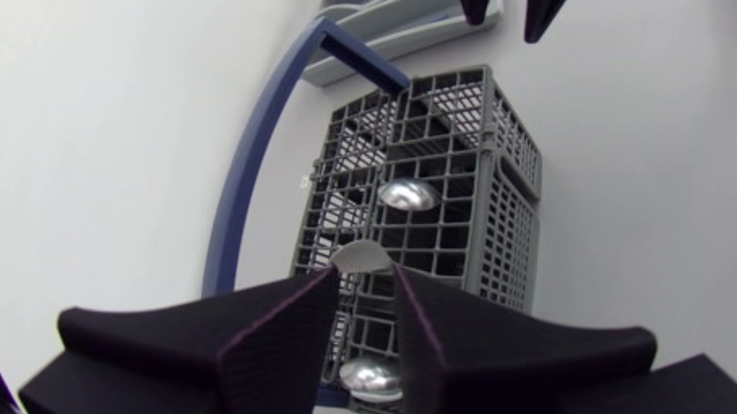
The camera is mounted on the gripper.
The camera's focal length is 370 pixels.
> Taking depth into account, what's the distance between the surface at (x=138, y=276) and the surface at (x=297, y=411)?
63.3 centimetres
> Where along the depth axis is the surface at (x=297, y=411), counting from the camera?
7.5 centimetres
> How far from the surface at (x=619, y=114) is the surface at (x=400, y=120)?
19.3 centimetres
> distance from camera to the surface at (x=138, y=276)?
56.1 centimetres
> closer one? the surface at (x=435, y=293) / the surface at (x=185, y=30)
the surface at (x=435, y=293)
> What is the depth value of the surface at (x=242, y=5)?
77.1 centimetres
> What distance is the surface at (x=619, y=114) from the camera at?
25.4 centimetres
